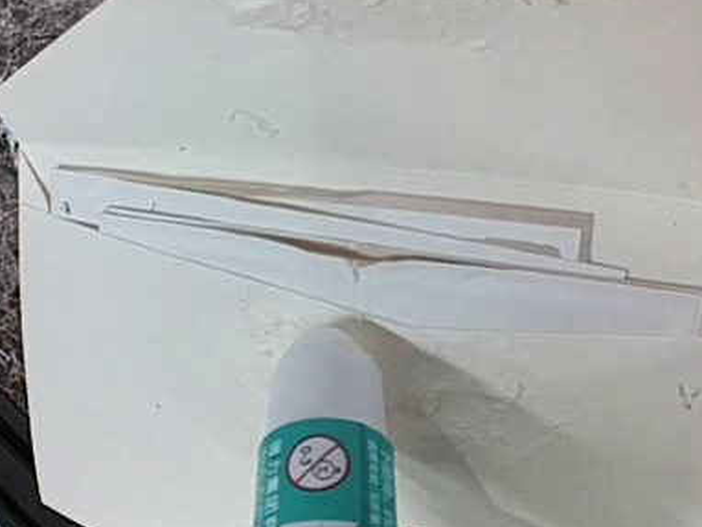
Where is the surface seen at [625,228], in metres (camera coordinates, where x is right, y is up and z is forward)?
(0.046, 0.006, 0.098)

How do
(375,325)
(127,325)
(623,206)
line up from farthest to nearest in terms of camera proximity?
(127,325) → (375,325) → (623,206)

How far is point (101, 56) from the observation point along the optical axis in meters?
0.135

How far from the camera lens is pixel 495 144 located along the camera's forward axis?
0.104 meters

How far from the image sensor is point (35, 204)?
5.92 inches

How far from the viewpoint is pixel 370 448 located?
0.096 metres

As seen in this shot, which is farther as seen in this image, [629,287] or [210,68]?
[210,68]

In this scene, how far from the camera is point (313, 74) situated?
115 millimetres

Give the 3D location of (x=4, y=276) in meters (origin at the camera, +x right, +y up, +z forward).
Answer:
(-0.100, -0.004, 0.163)

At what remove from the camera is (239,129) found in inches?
4.82

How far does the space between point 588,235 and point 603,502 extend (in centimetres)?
5.0

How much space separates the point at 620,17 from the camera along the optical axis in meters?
0.093

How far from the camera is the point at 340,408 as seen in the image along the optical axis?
0.326 feet

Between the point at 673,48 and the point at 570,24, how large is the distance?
0.059 ft

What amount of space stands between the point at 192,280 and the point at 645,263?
0.090 meters

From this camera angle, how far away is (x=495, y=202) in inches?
4.16

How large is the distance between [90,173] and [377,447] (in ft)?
0.308

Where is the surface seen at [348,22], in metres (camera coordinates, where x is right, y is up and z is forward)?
(0.000, 0.045, 0.111)

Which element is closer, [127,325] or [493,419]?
[493,419]

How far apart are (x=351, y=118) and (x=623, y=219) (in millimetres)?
51

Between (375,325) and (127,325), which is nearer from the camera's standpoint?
(375,325)

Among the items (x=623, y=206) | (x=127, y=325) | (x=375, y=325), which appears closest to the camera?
(x=623, y=206)

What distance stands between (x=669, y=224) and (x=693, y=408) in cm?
3.2
